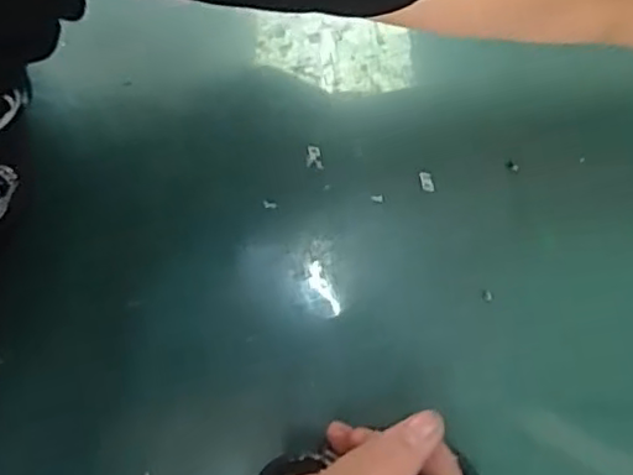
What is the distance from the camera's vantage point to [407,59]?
0.436 metres

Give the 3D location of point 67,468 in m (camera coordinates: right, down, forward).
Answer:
(-0.126, 0.118, 0.420)

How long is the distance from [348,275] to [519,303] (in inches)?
3.86

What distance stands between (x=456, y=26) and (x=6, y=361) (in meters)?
0.302

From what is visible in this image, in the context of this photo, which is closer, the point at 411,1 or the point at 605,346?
the point at 411,1

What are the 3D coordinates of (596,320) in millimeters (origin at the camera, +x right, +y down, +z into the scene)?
(158, 47, 410)

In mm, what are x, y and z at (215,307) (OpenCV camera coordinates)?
(-54, 38, 430)

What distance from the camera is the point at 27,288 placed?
42.9cm

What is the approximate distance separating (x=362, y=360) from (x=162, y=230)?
133 mm

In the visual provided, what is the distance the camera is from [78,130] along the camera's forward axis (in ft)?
1.444

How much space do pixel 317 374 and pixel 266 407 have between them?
0.032 m

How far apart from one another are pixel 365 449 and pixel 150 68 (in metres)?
0.247

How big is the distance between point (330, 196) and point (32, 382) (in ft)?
0.604

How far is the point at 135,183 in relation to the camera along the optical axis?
44.1 centimetres

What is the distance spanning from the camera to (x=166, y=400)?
42.5 centimetres

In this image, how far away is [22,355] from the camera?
42.9 cm

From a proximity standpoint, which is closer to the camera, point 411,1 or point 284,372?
point 411,1

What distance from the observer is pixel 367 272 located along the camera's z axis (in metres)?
0.426

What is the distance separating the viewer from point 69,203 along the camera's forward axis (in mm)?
439

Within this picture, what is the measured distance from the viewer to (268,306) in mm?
428
